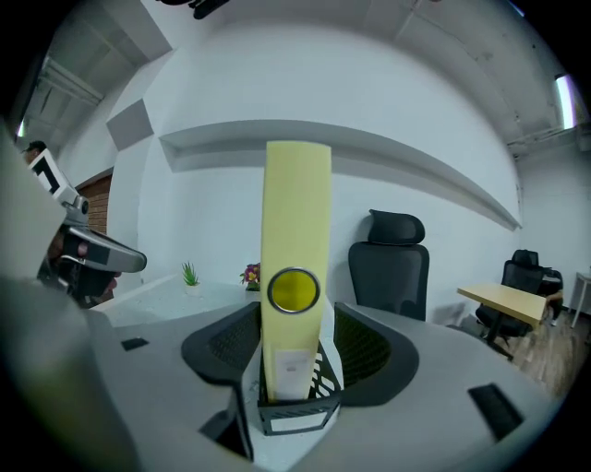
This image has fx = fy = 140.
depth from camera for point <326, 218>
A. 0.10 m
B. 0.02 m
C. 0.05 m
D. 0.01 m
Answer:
A
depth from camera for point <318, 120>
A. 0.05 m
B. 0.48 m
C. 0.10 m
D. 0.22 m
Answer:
B
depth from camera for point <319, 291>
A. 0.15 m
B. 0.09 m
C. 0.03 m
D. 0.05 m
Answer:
B
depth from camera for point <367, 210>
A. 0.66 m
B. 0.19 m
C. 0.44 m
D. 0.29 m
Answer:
A
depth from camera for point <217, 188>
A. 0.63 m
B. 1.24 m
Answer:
A
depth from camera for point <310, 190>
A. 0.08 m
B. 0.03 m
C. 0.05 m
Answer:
A
